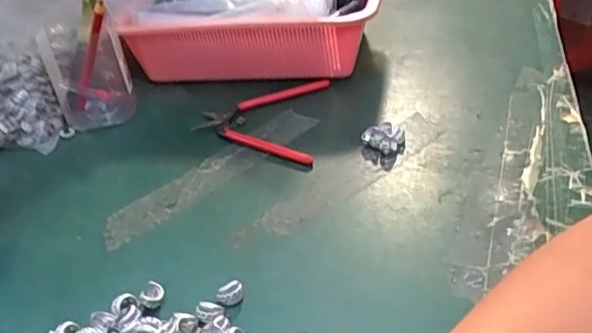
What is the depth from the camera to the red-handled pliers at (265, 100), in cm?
56.3
